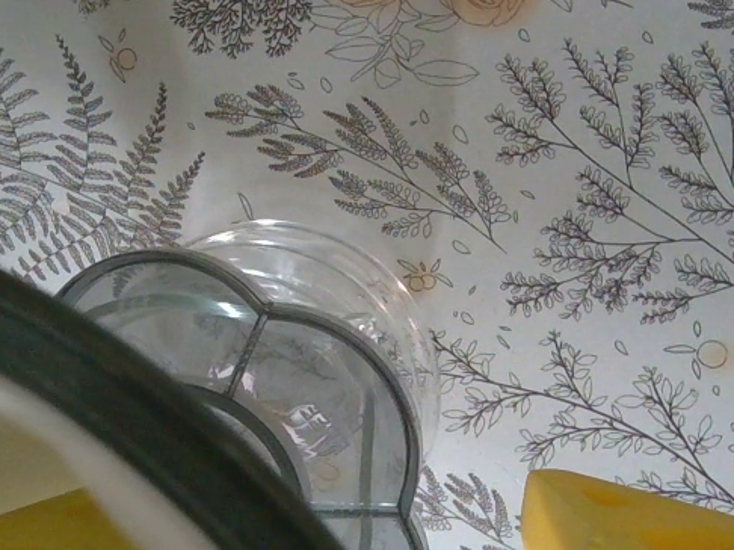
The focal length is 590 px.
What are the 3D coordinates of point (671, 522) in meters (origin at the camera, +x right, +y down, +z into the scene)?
(0.037, 0.030, 0.074)

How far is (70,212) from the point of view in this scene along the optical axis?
0.209 metres

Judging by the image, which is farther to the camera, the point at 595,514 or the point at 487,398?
the point at 487,398

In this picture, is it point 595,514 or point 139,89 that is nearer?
point 595,514

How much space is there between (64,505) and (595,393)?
168 millimetres

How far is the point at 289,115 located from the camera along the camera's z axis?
20.0 centimetres

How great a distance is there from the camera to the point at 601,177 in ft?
0.632

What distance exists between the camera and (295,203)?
0.201 m

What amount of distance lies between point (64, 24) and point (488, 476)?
0.714ft

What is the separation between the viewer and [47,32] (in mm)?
205

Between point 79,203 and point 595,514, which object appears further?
point 79,203

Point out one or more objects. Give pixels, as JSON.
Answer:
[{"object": "clear glass vessel", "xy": [323, 284]}]

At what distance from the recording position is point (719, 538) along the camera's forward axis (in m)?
0.072

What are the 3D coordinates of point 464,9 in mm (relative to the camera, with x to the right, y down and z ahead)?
(31, -86, 193)

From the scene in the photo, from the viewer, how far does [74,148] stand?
0.678ft

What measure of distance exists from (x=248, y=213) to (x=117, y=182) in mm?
50

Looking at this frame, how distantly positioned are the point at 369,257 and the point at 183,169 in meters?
0.072

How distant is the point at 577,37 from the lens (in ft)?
0.625
